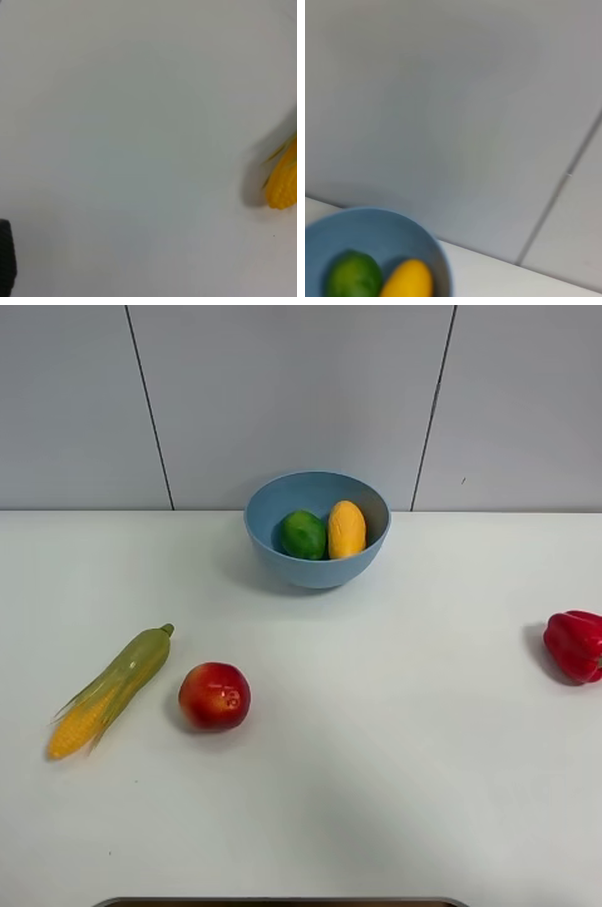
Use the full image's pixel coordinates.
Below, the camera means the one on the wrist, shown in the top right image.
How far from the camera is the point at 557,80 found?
0.299 meters

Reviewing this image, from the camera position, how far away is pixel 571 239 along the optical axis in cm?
46.4

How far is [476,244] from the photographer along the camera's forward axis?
21.14 inches

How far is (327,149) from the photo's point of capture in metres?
0.470

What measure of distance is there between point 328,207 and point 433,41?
1.146ft

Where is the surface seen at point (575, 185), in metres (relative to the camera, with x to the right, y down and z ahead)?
(0.109, 0.033, 0.388)

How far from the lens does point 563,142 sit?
347 mm

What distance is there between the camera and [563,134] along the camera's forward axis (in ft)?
1.112

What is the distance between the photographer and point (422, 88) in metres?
0.343

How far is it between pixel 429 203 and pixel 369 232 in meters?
0.085

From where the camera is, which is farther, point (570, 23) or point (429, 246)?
point (429, 246)

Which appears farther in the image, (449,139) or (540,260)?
(540,260)

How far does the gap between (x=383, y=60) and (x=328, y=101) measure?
9.5 centimetres

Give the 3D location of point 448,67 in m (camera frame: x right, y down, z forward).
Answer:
(-0.004, -0.060, 0.318)

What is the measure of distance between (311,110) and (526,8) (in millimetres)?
250

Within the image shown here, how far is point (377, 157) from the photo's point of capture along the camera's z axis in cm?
44.9

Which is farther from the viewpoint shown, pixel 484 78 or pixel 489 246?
pixel 489 246
